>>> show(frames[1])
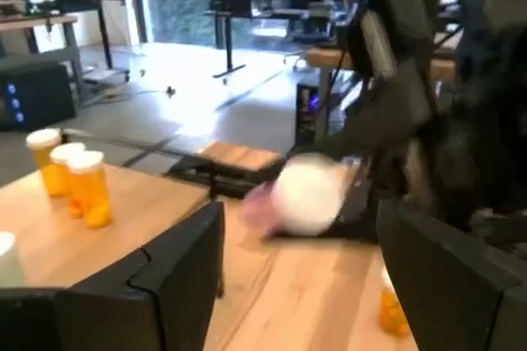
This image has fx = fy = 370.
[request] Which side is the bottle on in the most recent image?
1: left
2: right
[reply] 1
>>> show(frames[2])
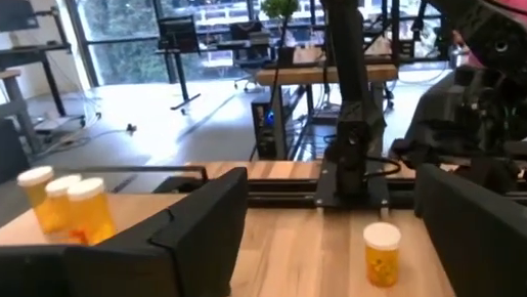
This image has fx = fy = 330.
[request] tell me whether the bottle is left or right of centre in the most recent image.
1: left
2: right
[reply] 1
